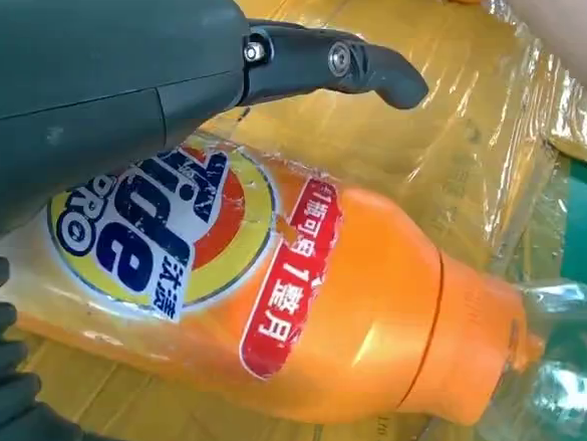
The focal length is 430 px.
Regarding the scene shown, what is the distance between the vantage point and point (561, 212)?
172 millimetres

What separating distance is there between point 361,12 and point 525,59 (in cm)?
8.9

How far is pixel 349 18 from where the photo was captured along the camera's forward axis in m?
0.22

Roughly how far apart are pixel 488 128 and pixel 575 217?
5.2 cm

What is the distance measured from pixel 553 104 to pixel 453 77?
0.163ft

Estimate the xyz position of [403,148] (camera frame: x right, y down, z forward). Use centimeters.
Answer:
(4.7, -3.1, 18.1)

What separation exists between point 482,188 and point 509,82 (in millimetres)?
71

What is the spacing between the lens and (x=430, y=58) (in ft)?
0.70

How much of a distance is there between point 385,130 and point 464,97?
4.7 cm

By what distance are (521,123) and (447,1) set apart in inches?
3.68

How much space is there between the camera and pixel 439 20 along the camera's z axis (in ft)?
0.75

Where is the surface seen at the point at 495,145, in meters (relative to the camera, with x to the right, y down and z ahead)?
(0.089, -0.033, 0.186)

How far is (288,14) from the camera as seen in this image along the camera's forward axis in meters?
0.22

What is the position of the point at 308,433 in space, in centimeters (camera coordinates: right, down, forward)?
(0.4, 6.0, 12.2)

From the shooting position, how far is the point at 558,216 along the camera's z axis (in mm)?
171

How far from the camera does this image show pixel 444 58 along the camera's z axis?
21.3cm

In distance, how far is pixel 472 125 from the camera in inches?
7.54

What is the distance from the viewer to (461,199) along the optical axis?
17.0 cm
